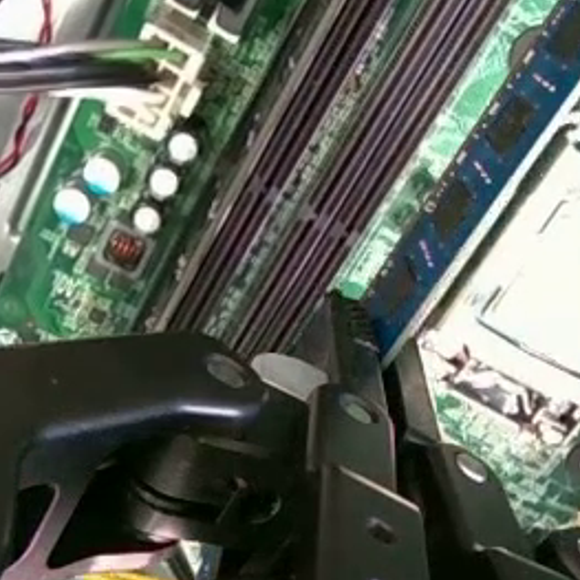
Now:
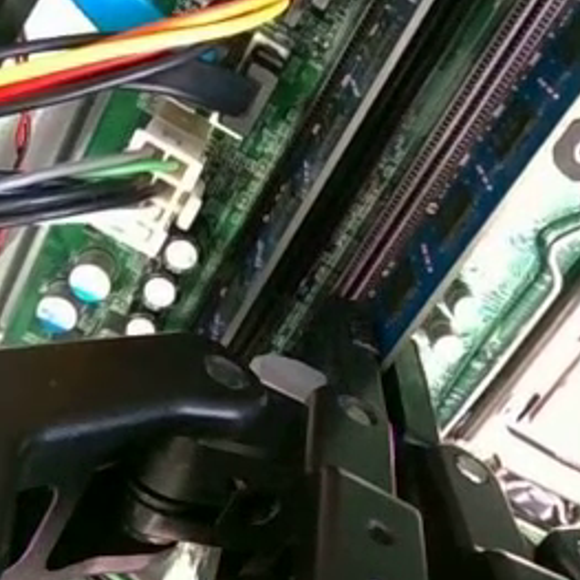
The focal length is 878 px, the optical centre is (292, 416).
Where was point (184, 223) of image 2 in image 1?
[185, 112]
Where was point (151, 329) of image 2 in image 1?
[155, 218]
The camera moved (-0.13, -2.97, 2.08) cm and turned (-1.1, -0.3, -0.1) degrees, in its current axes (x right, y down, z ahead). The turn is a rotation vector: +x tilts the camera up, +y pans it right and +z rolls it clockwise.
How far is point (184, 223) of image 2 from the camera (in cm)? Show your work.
In image 1: (185, 112)
Lens distortion: small
Without the rotation = (185, 112) rotated by (1.1, 0.3, 0.1) degrees = (189, 93)
Disparity in y = 93 - 223 = -130 px
Pixels from centre = 93 - 416 = -323 px
Depth = (focal length × move down - pixels from centre × move ahead) / disparity = (878 × (-2.97) - (-323) × 2.08) / (-130) = (-2607.66 - (-671.84)) / (-130) = -1935.82 / (-130) = 14.9 cm
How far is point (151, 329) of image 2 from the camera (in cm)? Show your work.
In image 1: (155, 218)
Lens distortion: small
Without the rotation = (155, 218) rotated by (1.1, 0.3, 0.1) degrees = (159, 200)
Disparity in y = 200 - 329 = -129 px
Pixels from centre = 200 - 416 = -216 px
Depth = (focal length × move down - pixels from centre × move ahead) / disparity = (878 × (-2.97) - (-216) × 2.08) / (-129) = (-2607.66 - (-449.28)) / (-129) = -2158.38 / (-129) = 16.7 cm
